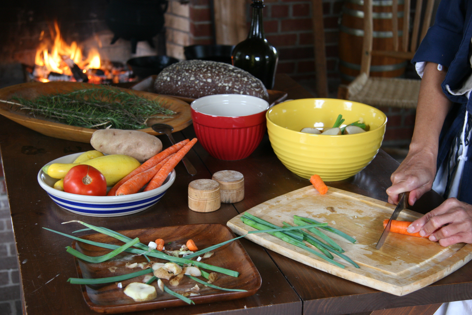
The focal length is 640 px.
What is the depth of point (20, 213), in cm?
107.4
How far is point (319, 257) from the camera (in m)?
0.950
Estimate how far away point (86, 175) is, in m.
1.034
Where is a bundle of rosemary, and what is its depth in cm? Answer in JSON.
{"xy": [95, 107], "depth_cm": 137.8}
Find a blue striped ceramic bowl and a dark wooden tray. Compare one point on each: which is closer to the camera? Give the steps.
Blue striped ceramic bowl: at (101, 201), depth: about 102.8 cm
Dark wooden tray: at (150, 80), depth: about 165.4 cm
Depths: 102.8 < 165.4
Closer: blue striped ceramic bowl
